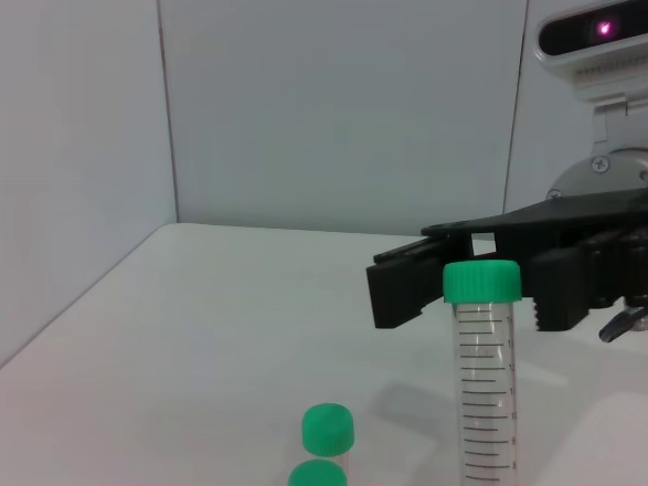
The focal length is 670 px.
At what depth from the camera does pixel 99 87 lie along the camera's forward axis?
60.0 cm

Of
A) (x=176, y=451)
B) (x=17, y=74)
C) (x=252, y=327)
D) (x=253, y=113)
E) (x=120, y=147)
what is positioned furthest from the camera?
(x=253, y=113)

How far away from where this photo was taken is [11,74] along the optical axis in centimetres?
47.9

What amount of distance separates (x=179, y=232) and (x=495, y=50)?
385 mm

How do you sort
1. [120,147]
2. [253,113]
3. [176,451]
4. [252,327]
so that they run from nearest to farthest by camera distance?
1. [176,451]
2. [252,327]
3. [120,147]
4. [253,113]

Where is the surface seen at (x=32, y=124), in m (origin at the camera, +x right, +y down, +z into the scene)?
(-0.217, -0.089, 0.509)

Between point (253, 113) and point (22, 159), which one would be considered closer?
point (22, 159)

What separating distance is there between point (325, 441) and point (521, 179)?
51.9cm

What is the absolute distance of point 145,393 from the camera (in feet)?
1.556

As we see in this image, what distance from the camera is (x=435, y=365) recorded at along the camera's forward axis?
0.515 meters

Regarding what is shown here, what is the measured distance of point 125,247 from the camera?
684 mm

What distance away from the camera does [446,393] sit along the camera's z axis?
0.481 meters

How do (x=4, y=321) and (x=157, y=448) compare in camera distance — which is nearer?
(x=157, y=448)

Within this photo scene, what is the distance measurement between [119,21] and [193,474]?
1.384 feet

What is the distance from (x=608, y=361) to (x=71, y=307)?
0.445 m

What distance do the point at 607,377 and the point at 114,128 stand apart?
47.4cm

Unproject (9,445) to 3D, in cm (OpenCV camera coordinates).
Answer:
(-19.6, 12.6, 42.2)

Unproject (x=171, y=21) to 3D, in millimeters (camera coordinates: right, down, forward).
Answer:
(-158, -230, 706)

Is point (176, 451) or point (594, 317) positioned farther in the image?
point (594, 317)

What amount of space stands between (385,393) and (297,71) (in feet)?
1.218

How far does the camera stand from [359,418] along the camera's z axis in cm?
45.2

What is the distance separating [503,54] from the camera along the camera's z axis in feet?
2.171

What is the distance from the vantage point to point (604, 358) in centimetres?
52.7
